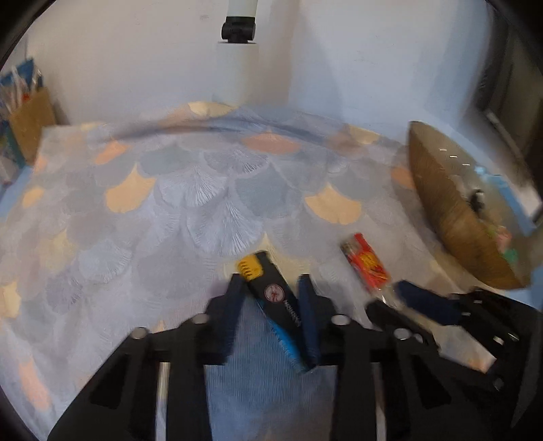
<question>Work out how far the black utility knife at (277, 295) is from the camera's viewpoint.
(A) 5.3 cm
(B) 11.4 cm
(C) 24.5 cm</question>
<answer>B</answer>
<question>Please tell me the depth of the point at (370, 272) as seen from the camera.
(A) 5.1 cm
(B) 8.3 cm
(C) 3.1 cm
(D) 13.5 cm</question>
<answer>D</answer>
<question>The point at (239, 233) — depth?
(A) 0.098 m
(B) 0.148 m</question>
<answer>B</answer>
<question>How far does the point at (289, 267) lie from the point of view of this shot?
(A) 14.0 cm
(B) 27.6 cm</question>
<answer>A</answer>
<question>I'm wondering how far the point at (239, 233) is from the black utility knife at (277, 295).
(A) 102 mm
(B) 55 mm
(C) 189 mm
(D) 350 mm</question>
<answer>B</answer>
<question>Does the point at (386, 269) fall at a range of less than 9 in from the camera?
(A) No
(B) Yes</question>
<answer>B</answer>
